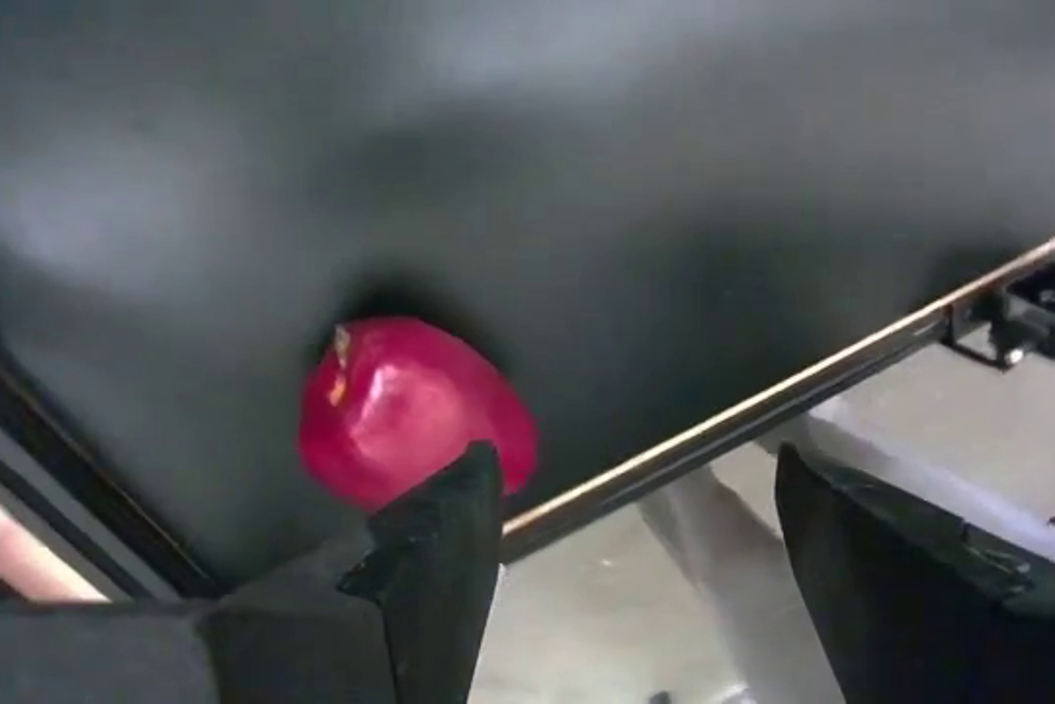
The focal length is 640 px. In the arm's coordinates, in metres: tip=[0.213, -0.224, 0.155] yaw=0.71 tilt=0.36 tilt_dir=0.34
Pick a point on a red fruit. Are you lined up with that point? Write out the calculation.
Red fruit: at (409, 397)
Going straight down, the gripper lands at: (474, 228)
Gap right in the image ≈ -0.035 m
Gap up in the image ≈ -0.039 m
Image right, in the arm's axes = (cos(yaw), sin(yaw)) = (cos(0.71), sin(0.71)) = (0.758, 0.652)
Image up, in the arm's axes = (-sin(yaw), cos(yaw)) = (-0.652, 0.758)
Move = gap right × image right + gap up × image up = -0.035 × (0.758, 0.652) + (-0.039) × (-0.652, 0.758) = (-0.001, -0.052) m
Target = tip + move = (0.213, -0.224) + (-0.001, -0.052) = (0.212, -0.276) m
Length of the move = √((-0.001)² + (-0.052)²) = 0.052 m
Lined up (within 0.02 m)? 0.052 ≥ 0.02, so no
